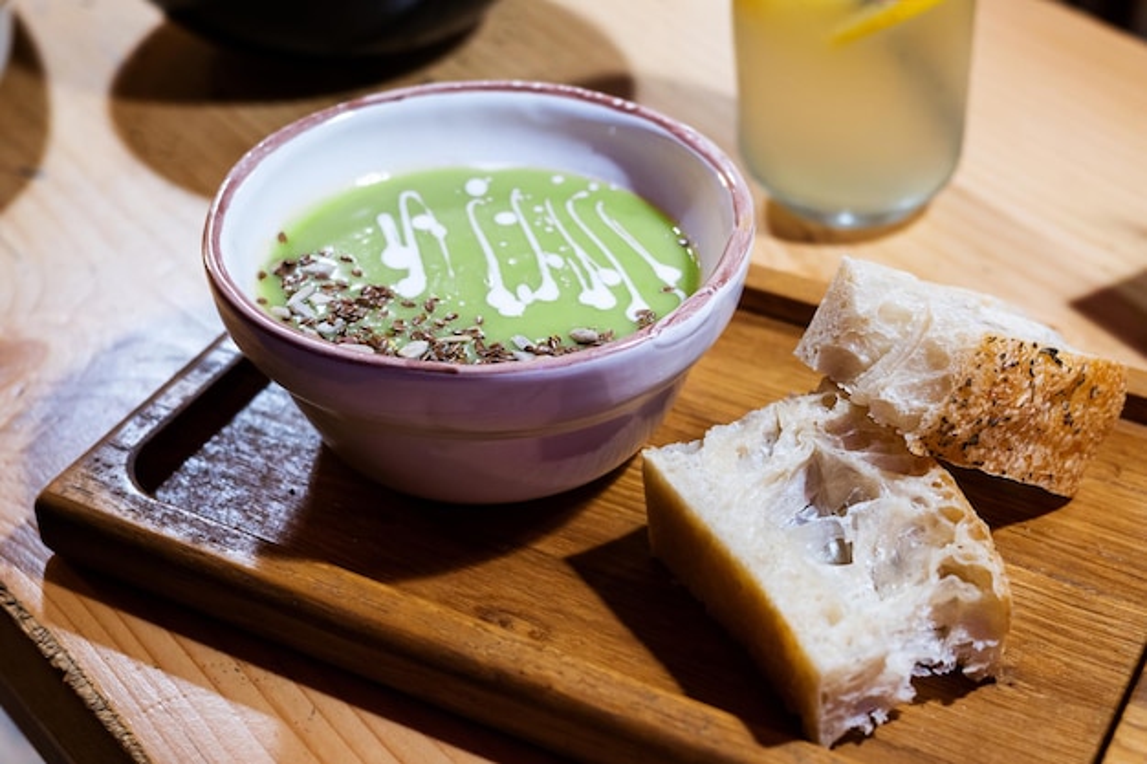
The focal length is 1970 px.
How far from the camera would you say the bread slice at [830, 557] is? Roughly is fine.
about 0.50 m
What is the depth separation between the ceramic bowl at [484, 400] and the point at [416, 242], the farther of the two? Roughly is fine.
about 0.08 m
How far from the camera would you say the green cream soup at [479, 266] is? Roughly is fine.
about 0.55 m
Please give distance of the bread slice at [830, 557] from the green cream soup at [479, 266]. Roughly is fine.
about 0.13 m
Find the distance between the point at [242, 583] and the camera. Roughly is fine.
about 0.49 m
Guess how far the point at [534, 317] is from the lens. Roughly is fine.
about 0.53 m
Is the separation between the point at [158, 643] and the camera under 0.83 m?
yep
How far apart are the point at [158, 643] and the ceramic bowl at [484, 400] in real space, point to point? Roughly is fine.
about 0.11 m
